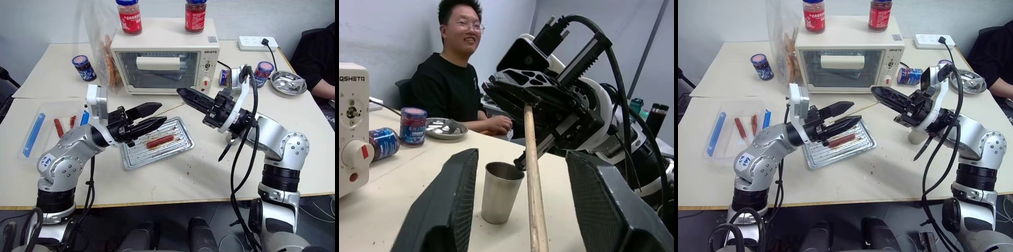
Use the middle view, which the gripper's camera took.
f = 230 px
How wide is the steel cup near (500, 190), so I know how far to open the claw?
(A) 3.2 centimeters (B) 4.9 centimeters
B
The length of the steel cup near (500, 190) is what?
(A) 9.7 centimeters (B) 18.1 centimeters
A
